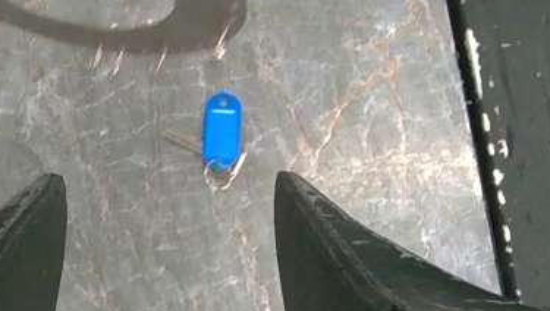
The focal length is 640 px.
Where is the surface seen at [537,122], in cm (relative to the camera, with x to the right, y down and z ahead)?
(15.6, -2.1, 41.0)

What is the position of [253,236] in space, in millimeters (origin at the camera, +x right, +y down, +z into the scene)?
(-14, 48, 382)

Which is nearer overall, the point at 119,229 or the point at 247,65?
the point at 119,229

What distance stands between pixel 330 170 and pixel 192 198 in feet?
0.278

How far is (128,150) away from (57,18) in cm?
10.4

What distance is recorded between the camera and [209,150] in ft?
1.268

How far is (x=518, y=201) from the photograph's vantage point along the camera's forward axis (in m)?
0.399

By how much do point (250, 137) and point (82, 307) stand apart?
0.142 meters

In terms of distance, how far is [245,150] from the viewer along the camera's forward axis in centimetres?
39.3

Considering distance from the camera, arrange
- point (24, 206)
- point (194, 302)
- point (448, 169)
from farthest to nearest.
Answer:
point (448, 169) → point (194, 302) → point (24, 206)

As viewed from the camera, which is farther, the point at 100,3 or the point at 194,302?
the point at 100,3

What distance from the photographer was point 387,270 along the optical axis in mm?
94

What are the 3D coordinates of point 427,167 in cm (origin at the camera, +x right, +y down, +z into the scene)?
(8.9, 0.7, 40.0)

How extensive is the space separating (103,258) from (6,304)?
290 mm

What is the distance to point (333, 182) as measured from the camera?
15.49 inches

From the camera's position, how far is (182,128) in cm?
39.4

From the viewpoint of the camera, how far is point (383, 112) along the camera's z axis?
1.331 ft

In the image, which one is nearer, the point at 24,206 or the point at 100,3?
the point at 24,206

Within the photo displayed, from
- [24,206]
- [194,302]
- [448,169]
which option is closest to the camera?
[24,206]

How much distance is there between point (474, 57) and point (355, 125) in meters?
0.088

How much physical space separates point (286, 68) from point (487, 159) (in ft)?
0.433

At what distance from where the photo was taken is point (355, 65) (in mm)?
411

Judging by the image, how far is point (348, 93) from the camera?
1.335ft
